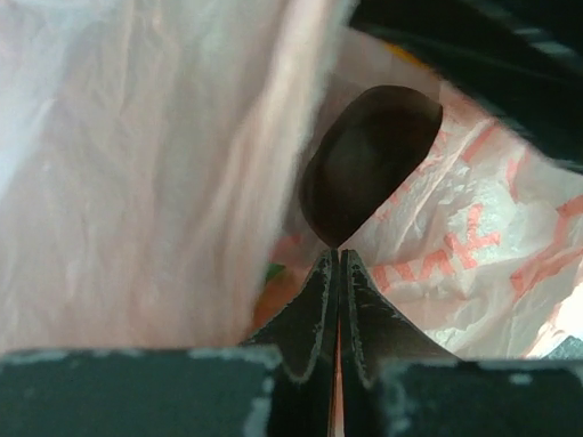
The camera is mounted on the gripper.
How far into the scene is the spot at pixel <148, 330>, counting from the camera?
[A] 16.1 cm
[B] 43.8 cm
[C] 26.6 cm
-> A
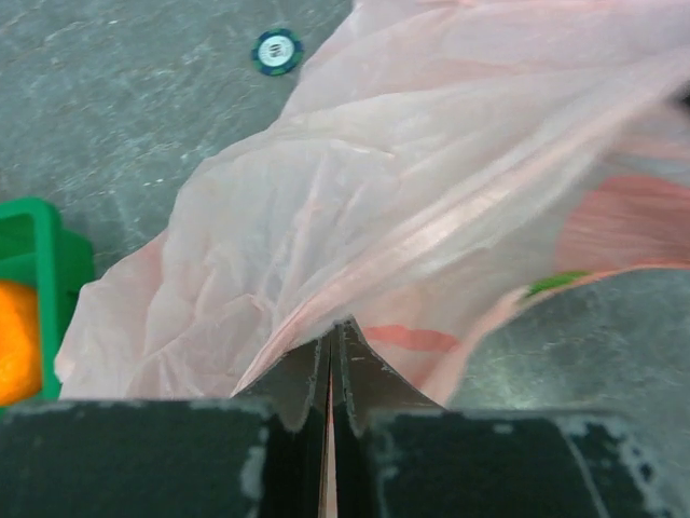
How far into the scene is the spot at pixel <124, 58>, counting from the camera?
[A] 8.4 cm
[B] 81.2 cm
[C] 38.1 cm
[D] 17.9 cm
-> C
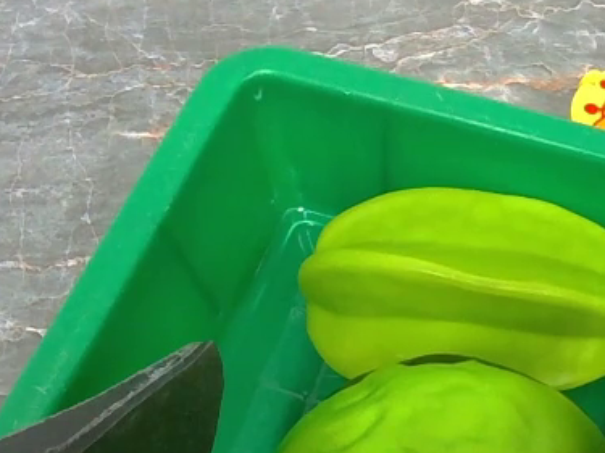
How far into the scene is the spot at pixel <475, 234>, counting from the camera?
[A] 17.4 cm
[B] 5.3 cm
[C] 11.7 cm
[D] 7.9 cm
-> A
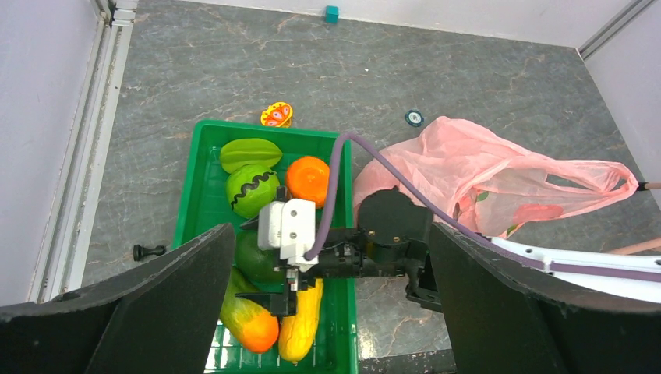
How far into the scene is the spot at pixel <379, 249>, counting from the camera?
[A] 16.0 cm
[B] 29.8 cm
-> B
